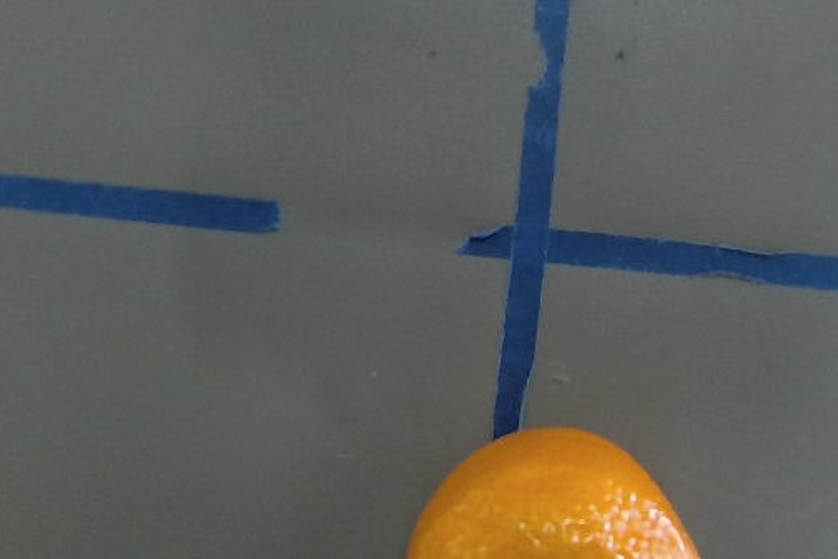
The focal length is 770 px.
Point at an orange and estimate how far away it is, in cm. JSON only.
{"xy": [551, 511], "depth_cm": 16.5}
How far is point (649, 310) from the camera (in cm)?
21.8
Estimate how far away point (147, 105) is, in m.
0.222
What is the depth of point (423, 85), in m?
0.222
